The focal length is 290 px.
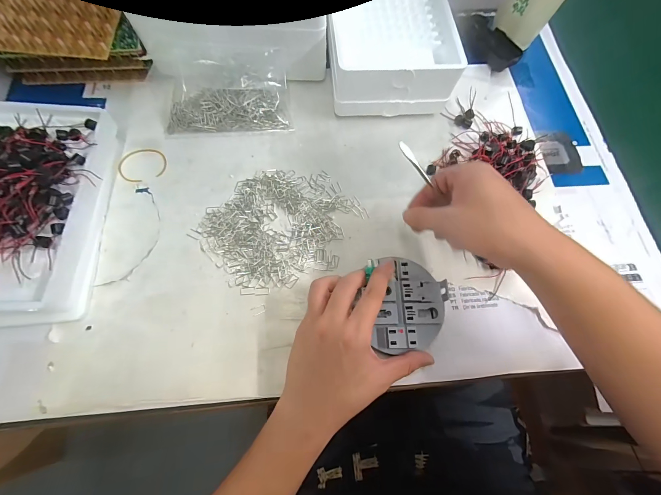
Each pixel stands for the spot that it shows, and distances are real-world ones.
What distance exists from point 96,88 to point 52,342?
0.348 meters

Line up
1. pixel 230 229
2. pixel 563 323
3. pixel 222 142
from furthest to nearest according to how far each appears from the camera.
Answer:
pixel 222 142, pixel 230 229, pixel 563 323

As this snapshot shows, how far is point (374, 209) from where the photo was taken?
14.63 inches

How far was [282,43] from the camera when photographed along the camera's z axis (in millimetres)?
395

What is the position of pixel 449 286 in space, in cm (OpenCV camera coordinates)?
(13.8, 4.5, 34.2)

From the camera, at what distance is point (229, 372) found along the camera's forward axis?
297 millimetres

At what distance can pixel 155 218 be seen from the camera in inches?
13.81

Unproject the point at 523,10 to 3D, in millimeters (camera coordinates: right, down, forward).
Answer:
(279, -343, 425)

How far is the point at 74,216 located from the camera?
1.002 feet

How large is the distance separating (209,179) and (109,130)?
0.129m

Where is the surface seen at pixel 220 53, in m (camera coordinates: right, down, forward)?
(-0.144, -0.255, 0.385)

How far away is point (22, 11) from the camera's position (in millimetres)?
360

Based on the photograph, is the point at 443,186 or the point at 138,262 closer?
the point at 443,186

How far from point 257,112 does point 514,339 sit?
1.373 feet

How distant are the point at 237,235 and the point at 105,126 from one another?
0.677ft

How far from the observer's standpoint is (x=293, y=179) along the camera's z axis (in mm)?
377

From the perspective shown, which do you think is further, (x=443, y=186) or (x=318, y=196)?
(x=318, y=196)

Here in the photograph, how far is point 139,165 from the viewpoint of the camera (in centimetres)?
37.2

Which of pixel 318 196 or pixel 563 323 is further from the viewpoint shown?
pixel 318 196

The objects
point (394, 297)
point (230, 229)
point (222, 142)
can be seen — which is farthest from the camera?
point (222, 142)

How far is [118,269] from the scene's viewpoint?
326 millimetres

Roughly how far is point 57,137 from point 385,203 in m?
0.392

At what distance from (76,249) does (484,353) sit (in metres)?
0.442
